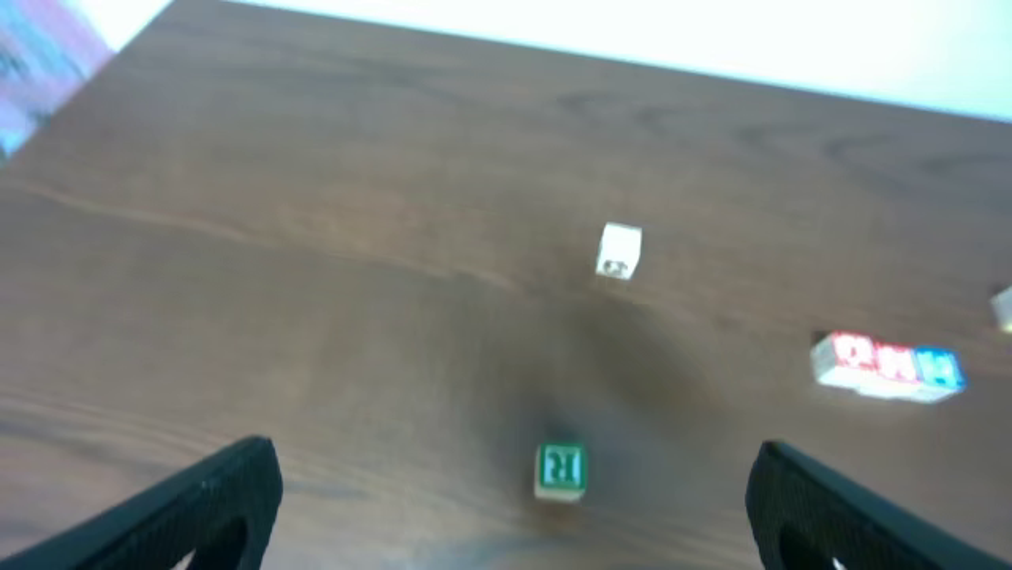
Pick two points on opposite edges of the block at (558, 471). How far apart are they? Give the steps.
True span ≈ 3.3 cm
Edges: (536, 471), (587, 471)
Span in the image = 587 − 536 = 51 px
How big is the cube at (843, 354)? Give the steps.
True span ≈ 4.3 cm
Edges: (843, 331), (843, 387)
Span in the image = 387 − 331 = 56 px
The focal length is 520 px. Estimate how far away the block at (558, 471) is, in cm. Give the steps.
Depth = focal length × true span ÷ span in the image = 520 × 3.3 ÷ 51 = 33.6 cm
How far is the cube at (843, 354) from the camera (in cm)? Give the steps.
Depth = focal length × true span ÷ span in the image = 520 × 4.3 ÷ 56 = 39.9 cm
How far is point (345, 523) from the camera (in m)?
0.335
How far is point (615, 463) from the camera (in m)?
0.363
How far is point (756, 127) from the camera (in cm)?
56.1
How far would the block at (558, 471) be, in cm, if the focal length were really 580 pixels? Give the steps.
Depth = focal length × true span ÷ span in the image = 580 × 3.3 ÷ 51 = 37.5 cm
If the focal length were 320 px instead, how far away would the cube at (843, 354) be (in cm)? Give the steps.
Depth = focal length × true span ÷ span in the image = 320 × 4.3 ÷ 56 = 24.6 cm
